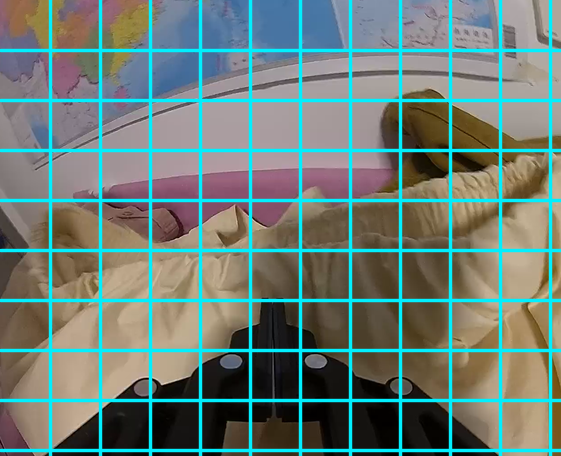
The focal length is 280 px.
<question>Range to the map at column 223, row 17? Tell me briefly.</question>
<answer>Somewhere near 199 mm.</answer>
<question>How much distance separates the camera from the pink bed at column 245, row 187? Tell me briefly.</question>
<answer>I'd say 293 mm.</answer>
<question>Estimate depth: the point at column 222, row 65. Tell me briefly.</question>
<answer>236 mm.</answer>
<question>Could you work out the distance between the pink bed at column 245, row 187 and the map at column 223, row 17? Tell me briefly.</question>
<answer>182 mm or so.</answer>
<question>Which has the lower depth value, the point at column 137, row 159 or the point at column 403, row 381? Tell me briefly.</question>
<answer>Looks like the point at column 403, row 381.</answer>
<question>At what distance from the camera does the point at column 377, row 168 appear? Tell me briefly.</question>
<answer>The camera is 263 mm from the point at column 377, row 168.</answer>
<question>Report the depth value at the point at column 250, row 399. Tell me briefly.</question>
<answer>Maybe 62 mm.</answer>
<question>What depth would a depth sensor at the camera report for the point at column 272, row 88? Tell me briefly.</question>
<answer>Estimated at 243 mm.</answer>
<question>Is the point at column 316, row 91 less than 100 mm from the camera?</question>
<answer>Nope</answer>
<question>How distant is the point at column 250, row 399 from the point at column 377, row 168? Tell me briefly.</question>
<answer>Around 251 mm, point to point.</answer>
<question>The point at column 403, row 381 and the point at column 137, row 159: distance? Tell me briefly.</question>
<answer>The distance is about 373 mm.</answer>
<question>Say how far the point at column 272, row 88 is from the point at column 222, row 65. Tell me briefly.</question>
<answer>Straight line: 56 mm.</answer>
